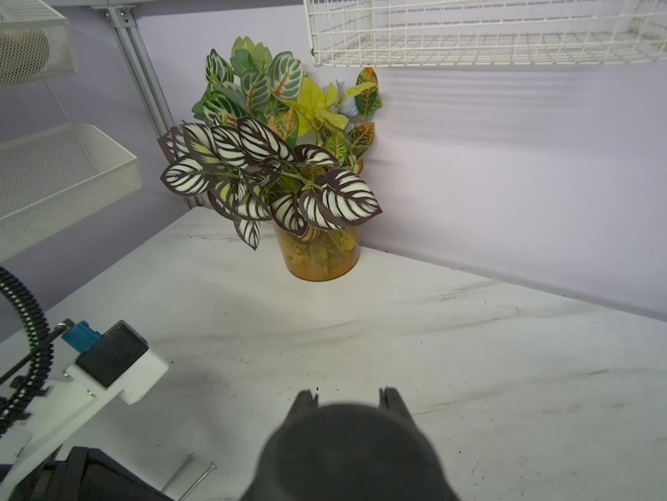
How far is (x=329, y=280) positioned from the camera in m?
0.490

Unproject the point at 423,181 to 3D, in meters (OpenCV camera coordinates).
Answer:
(0.150, -0.107, 0.457)

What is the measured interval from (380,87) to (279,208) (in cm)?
23.3

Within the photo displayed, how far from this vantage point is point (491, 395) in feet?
1.082

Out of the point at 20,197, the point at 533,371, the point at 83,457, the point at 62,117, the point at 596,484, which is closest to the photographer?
the point at 83,457

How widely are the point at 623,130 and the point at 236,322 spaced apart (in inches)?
21.90

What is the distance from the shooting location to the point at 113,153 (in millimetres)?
474

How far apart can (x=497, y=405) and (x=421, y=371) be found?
89 mm

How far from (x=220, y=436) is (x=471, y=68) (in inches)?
20.11

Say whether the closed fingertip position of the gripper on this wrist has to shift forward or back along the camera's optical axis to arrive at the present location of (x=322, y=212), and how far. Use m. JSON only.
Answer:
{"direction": "forward", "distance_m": 0.206}

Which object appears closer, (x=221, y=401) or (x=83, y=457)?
(x=83, y=457)

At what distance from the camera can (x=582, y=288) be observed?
1.424 ft

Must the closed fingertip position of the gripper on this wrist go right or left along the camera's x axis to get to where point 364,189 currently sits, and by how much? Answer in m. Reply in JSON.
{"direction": "right", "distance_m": 0.026}

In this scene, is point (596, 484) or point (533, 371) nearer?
point (596, 484)

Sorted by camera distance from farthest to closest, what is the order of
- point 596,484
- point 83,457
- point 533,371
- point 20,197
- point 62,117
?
point 62,117 > point 20,197 > point 533,371 > point 596,484 > point 83,457

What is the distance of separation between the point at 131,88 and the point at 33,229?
1.110 feet

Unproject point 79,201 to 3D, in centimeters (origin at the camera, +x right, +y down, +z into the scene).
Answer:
(-36.5, -6.6, 42.0)

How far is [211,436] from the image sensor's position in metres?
0.330

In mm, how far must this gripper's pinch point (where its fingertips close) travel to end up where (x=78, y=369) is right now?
191

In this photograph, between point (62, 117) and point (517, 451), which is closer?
point (517, 451)

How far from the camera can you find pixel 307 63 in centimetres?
43.5

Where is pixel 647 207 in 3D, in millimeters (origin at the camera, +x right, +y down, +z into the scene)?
(402, -51, 339)

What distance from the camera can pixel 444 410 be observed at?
1.061 ft

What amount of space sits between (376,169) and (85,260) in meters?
0.585

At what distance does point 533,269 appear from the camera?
0.454m

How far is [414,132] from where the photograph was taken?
1.378ft

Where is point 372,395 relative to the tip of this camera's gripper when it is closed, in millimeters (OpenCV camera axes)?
(43, 116, 248)
